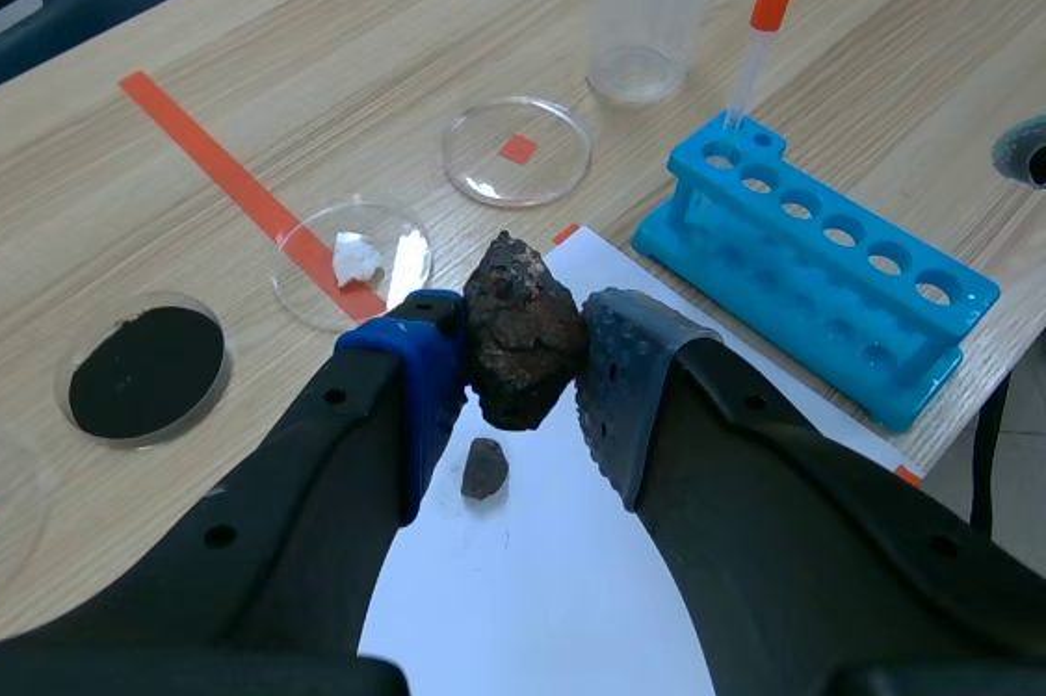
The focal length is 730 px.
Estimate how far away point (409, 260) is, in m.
0.411
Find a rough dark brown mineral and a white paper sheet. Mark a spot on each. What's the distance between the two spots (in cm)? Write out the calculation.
Rough dark brown mineral: at (528, 335), depth ~ 14.2 cm
White paper sheet: at (528, 609), depth ~ 30.6 cm
Offset in the image plane ~ 11.9 cm
Depth offset = 30.6 - 14.2 = 16.4 cm
Straight-line distance = sqrt(offset in the image plane**2 + depth offset**2) = sqrt(11.9**2 + 16.4**2) = 20.3 cm
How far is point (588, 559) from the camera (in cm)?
31.6
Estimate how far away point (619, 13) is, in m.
0.421
